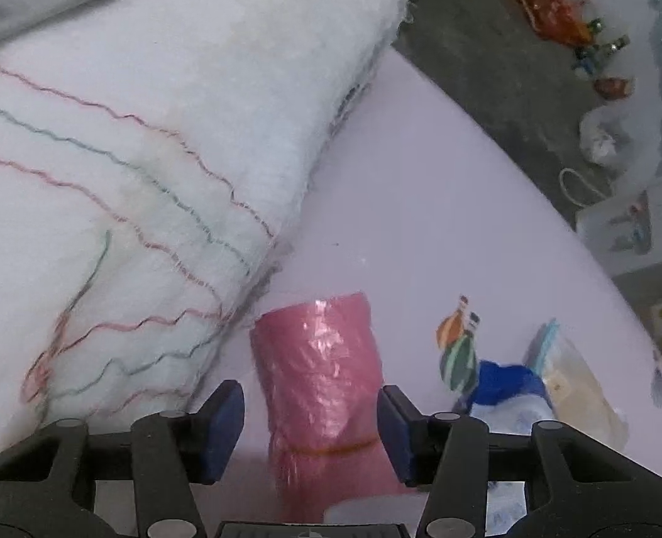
camera distance: the spot at <361, 0> less than the spot at <410, 144>? Reply YES or NO.
Answer:
YES
camera distance: the spot at <41, 81> less than the spot at <475, 36>? Reply YES or NO.
Answer:
YES
camera distance: the spot at <56, 187> less than the spot at <626, 454>? Reply YES or NO.
Answer:
YES
Using depth, how far is the spot at <475, 36> from the spot at <135, 0>? Answer in cm.
Answer:
138.7 cm
Let me know the depth of the spot at <135, 0>. Answer in cm.
Answer:
13.6 cm
